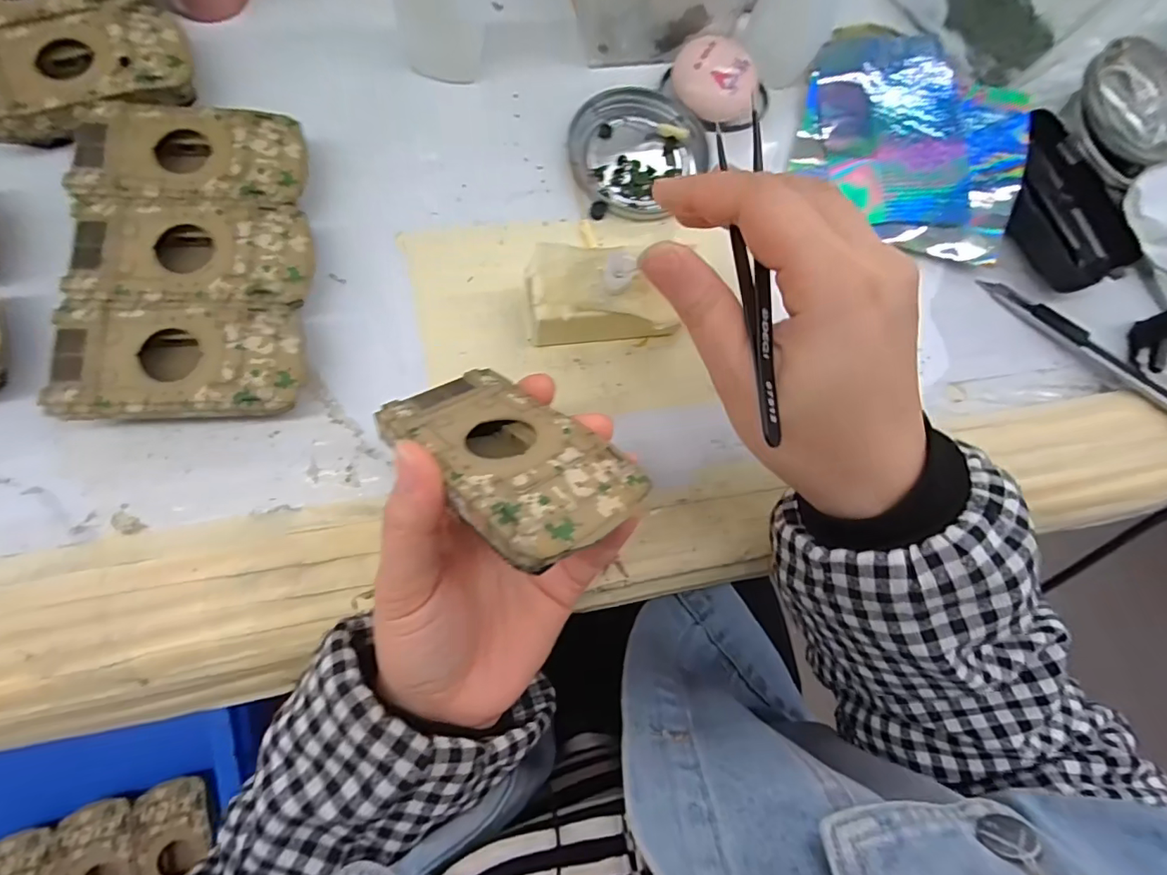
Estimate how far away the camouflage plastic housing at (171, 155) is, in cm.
25.3
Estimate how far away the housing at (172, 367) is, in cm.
22.9
